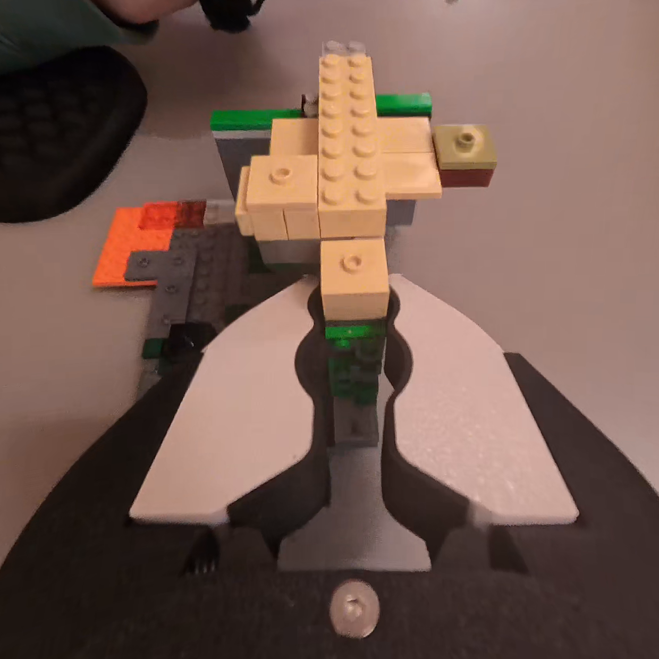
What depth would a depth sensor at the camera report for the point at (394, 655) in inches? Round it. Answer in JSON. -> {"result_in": 2}
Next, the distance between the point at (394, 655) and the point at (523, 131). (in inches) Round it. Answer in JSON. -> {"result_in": 11}
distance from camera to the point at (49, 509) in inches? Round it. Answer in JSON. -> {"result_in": 3}
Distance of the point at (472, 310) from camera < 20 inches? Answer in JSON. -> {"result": true}
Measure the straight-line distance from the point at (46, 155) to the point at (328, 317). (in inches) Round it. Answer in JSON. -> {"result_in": 8}
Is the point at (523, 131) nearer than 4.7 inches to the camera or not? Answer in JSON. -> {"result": false}
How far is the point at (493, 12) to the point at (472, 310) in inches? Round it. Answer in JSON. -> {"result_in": 9}
